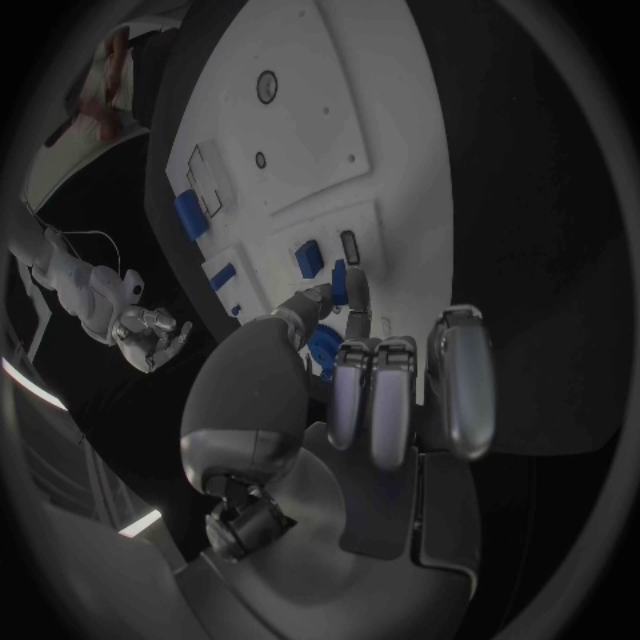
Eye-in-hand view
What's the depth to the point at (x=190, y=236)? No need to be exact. 218 mm
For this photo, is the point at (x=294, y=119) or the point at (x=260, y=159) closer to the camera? the point at (x=294, y=119)
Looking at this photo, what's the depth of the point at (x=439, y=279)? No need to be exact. 119 mm
